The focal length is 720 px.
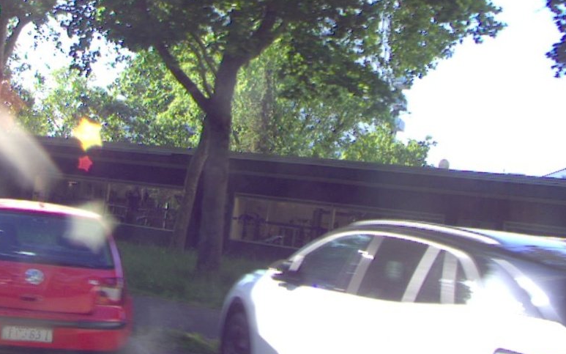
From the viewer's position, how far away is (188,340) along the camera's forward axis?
8.23m

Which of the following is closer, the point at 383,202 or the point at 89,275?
the point at 89,275

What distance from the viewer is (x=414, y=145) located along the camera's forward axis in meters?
65.3

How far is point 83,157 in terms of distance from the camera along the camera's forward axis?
27836mm

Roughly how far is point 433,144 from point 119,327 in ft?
209

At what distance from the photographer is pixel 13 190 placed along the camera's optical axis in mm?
31650

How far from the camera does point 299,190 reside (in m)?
26.6

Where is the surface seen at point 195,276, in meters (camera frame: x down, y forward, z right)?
(1.88, 14.09, -1.74)

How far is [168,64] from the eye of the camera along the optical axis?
10051 millimetres

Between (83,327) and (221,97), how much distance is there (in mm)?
9557

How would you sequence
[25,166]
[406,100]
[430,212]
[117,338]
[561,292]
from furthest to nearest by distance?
1. [25,166]
2. [430,212]
3. [406,100]
4. [117,338]
5. [561,292]

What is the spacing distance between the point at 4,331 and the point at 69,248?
39.7 inches

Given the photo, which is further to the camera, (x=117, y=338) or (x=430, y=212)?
(x=430, y=212)

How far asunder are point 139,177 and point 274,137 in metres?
23.7

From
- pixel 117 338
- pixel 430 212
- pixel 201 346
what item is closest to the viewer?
pixel 117 338

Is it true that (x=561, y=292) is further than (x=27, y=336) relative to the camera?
No

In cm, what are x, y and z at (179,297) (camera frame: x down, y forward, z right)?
(196, 1199, -176)

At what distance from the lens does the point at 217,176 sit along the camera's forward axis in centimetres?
1437

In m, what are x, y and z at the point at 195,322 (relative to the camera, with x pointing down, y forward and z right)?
(1.86, 9.47, -1.18)

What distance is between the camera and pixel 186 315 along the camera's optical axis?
1003cm

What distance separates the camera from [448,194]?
80.7 ft

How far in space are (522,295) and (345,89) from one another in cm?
961

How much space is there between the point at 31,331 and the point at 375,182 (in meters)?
19.1
